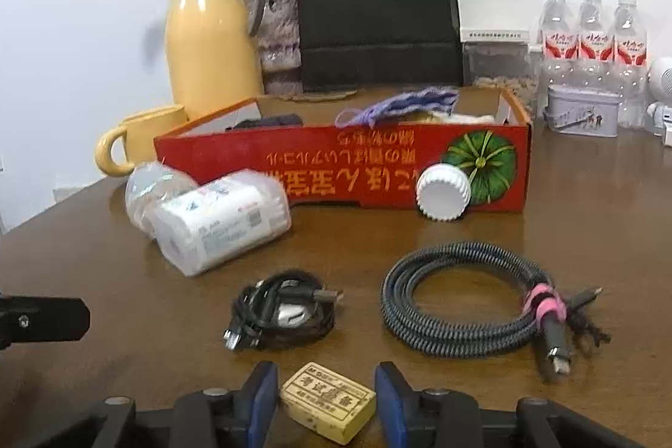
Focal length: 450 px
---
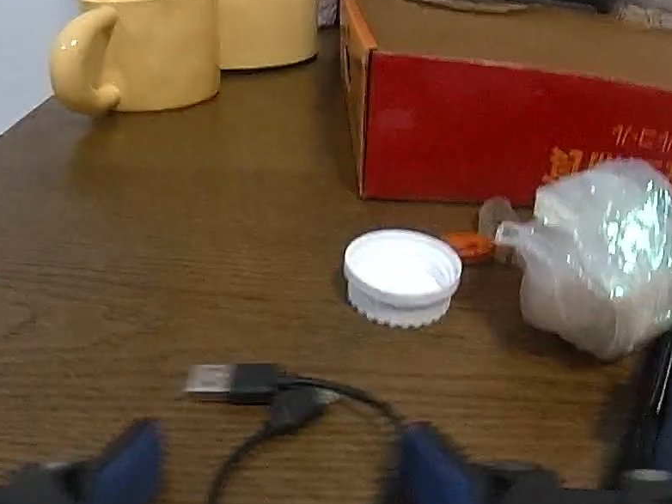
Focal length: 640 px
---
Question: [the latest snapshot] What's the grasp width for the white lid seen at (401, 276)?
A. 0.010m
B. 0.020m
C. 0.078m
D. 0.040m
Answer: D.

